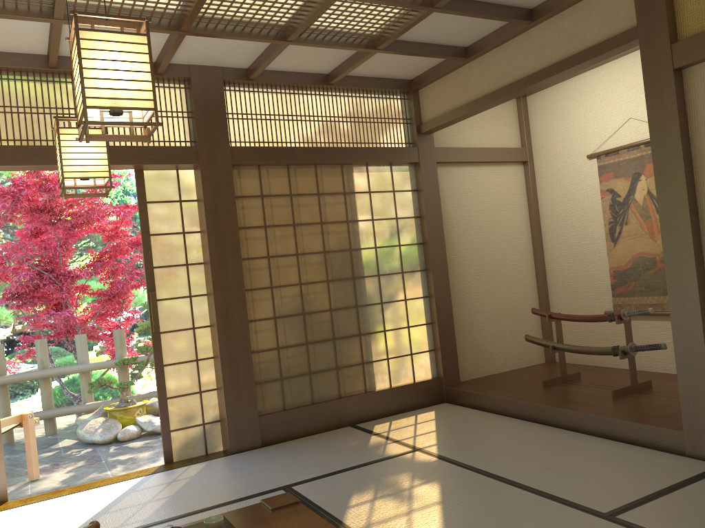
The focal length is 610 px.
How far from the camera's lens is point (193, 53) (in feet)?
14.6

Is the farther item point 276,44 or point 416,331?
point 416,331

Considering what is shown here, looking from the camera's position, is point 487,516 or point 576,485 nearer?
point 487,516

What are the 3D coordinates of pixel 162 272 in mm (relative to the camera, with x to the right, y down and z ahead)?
(-1453, 66, 4677)

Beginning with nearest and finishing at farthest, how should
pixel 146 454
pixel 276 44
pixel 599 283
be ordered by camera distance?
pixel 276 44
pixel 146 454
pixel 599 283

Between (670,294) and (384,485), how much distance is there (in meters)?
2.02

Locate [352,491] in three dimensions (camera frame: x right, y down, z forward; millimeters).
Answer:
(-2, 1330, 3557)

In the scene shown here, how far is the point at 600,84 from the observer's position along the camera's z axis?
5540mm

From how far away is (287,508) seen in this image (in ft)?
8.20

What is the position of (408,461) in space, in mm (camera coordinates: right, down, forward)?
(367, 1296, 3998)

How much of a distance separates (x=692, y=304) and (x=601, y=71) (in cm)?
286

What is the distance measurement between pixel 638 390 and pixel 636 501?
1.84 metres

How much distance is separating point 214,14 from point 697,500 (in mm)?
3763

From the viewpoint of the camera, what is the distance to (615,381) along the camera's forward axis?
16.8ft

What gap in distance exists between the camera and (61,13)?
3441 mm

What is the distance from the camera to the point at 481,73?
4917mm

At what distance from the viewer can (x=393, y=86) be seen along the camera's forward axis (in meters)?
5.55

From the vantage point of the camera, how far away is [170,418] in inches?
182

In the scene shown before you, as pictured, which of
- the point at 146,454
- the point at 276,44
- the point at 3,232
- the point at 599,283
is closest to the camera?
the point at 276,44

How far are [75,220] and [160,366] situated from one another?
9.38 ft

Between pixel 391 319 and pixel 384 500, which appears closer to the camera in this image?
pixel 384 500

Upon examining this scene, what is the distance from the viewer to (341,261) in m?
5.29

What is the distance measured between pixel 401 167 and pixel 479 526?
3.48m
